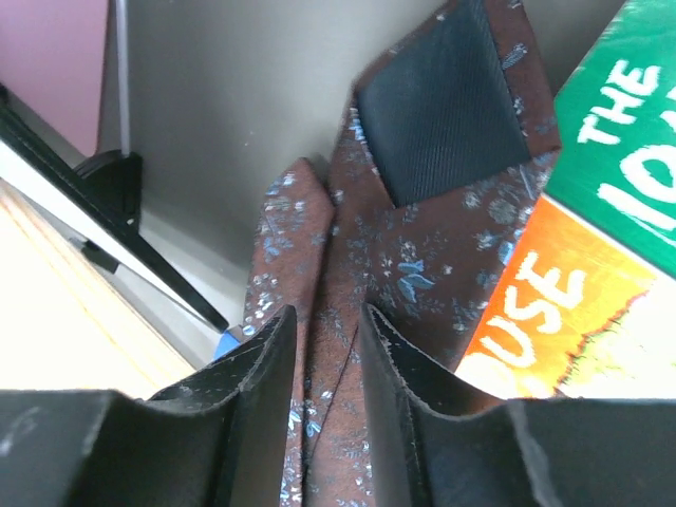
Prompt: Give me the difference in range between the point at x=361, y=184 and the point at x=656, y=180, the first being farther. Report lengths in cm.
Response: 4.5

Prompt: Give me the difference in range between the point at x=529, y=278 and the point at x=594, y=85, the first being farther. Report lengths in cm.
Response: 2.0

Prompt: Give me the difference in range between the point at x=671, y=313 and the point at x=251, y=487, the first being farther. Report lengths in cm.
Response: 3.1

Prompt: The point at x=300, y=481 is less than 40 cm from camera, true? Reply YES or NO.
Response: YES

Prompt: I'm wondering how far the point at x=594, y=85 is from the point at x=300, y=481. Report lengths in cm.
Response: 17.5

